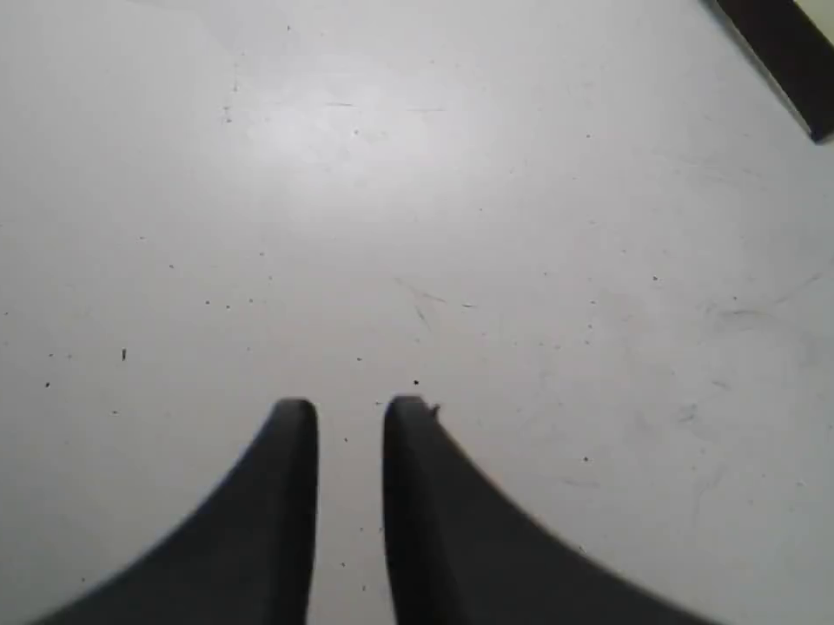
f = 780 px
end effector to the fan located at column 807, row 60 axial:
228 mm
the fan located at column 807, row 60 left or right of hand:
Right
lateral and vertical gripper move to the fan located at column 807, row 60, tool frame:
193 mm to the right, 38 mm up
